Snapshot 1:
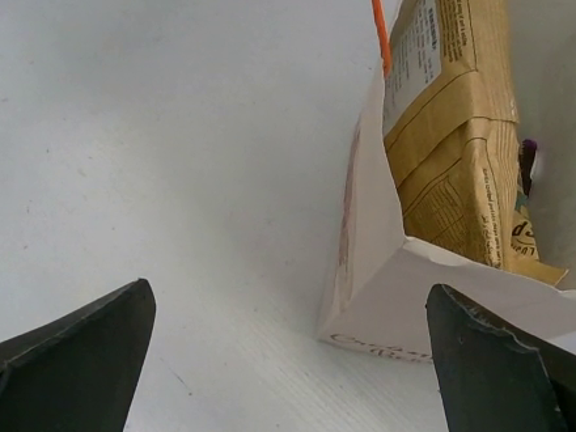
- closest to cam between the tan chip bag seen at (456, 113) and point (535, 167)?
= tan chip bag seen at (456, 113)
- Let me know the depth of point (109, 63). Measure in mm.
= 498
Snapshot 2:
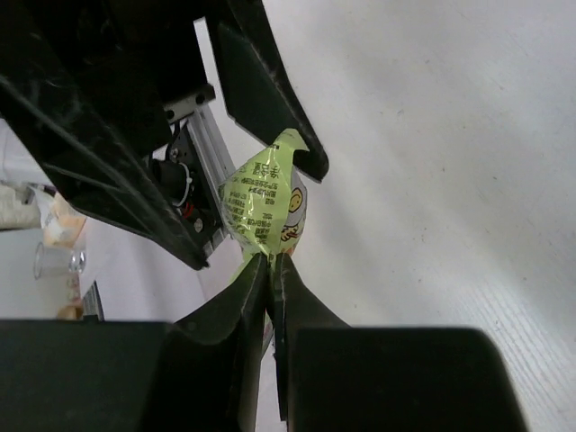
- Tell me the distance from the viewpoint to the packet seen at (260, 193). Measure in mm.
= 138
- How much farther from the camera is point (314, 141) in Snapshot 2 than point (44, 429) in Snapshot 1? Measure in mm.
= 64
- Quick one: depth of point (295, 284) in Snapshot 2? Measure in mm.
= 106
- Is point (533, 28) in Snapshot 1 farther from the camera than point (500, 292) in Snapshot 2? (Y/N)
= Y
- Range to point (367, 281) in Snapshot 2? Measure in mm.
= 312
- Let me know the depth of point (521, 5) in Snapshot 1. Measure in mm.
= 310
